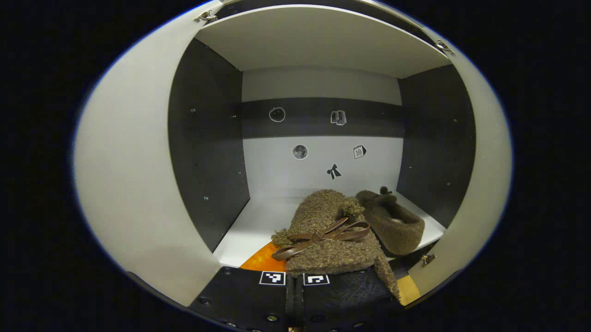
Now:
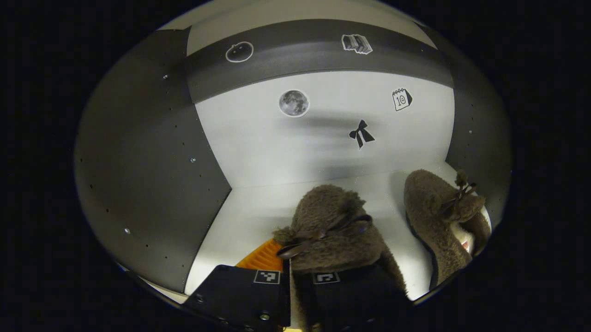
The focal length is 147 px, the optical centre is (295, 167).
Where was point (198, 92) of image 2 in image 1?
[247, 132]
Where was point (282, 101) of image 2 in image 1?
[294, 150]
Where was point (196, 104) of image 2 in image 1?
[244, 139]
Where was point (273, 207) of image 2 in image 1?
[279, 208]
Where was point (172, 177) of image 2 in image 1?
[228, 178]
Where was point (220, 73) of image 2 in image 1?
[264, 124]
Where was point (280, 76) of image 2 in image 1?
[296, 135]
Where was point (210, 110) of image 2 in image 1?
[251, 146]
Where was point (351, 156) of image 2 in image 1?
[326, 184]
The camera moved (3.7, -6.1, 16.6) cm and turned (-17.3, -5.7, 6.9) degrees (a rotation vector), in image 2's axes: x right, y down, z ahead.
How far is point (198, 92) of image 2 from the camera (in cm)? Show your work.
Match in image 1: (247, 132)
Lens distortion: too large to triangulate
Depth by eye ≈ 16.3 cm
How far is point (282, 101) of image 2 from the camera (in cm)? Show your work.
Match in image 1: (294, 150)
Lens distortion: too large to triangulate
Depth by eye ≈ 17.6 cm
